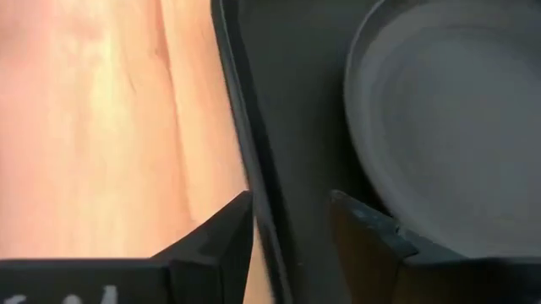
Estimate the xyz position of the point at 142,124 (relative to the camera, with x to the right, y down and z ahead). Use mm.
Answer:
(-85, -20, 185)

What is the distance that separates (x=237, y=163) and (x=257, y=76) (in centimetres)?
6.6

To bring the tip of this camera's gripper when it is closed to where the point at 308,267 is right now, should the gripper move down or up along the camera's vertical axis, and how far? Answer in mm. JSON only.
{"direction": "down", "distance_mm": 48}

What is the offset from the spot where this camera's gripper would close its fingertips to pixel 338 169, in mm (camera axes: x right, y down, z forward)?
(36, -8, 73)

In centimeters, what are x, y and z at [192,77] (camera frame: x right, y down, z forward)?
(-5.5, -5.5, 19.8)

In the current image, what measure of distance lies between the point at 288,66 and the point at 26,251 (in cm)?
20.0

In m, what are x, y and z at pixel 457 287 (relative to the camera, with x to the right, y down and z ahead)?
(0.031, 0.022, 0.045)

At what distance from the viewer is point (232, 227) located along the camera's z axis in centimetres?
7.2

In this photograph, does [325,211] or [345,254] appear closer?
[345,254]

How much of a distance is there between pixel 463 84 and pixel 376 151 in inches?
3.75

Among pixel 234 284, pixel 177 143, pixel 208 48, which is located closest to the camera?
pixel 234 284

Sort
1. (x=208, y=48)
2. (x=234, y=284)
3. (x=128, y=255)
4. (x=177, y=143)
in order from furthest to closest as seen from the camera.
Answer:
(x=208, y=48), (x=177, y=143), (x=128, y=255), (x=234, y=284)

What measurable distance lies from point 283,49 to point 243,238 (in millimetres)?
168

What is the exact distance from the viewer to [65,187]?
6.66 inches

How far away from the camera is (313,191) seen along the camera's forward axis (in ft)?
0.58

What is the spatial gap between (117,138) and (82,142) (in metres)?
0.02

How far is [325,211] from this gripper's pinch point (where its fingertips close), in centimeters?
7.1

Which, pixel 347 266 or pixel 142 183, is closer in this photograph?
pixel 347 266

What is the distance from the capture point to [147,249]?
161mm

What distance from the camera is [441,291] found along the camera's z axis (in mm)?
48

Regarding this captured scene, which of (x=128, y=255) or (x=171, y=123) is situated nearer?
(x=128, y=255)

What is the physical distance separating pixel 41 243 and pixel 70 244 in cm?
1.6

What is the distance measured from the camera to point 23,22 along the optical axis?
0.21 m

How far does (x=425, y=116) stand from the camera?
0.20 m

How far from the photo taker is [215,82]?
0.650 feet

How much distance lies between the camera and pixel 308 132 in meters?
0.19

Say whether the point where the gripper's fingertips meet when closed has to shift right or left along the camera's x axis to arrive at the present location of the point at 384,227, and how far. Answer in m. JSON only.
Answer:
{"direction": "right", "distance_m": 0.020}
